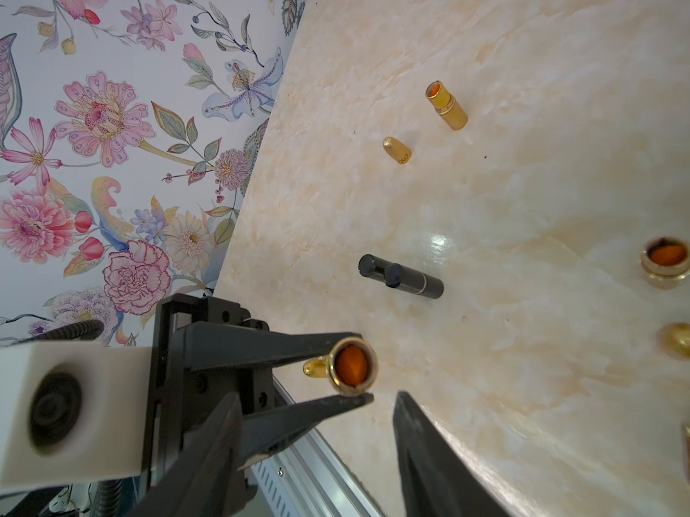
Can you measure the point at x=402, y=135 to the point at x=231, y=70?
(1) 59 millimeters (2) 235 millimeters (3) 118 millimeters (4) 470 millimeters
4
Need depth of the point at x=402, y=135 from the camera.
(1) 369 millimeters (2) 770 millimeters
1
What's the distance between the point at x=186, y=153 and the point at x=513, y=60?
(1) 1291 millimeters (2) 589 millimeters
2
How far does the point at x=369, y=129 sit from the point at x=200, y=99?
(1) 1882 millimeters (2) 878 millimeters (3) 410 millimeters
3
Assess if the point at x=369, y=129 is at a larger distance from the camera than the point at x=200, y=99.
(1) No (2) Yes
1
Is the gap between the camera and the point at x=2, y=225 smaller than 200 millimeters?
(1) No (2) Yes
1
Which one is closer up, the point at x=231, y=70 or the point at x=513, y=60?
(1) the point at x=231, y=70 (2) the point at x=513, y=60
2
